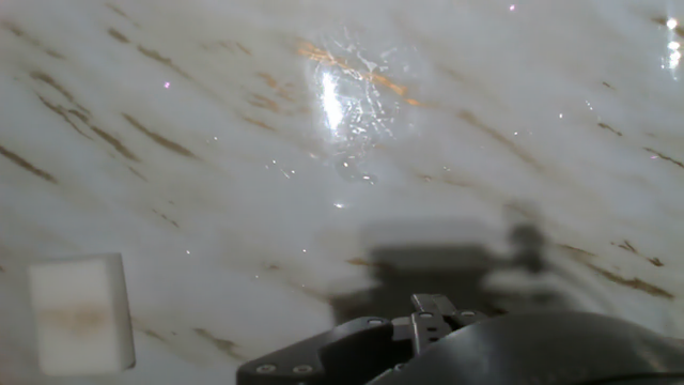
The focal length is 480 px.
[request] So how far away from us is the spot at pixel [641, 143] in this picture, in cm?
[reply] 40.7 cm
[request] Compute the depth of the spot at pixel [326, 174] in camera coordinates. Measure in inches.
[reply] 16.4 in
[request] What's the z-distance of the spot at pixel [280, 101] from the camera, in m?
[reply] 0.414 m
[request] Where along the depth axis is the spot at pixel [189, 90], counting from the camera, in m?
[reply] 0.415 m
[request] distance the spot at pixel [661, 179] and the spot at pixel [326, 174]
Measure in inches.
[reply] 11.1 in
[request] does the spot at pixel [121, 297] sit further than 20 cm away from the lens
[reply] Yes
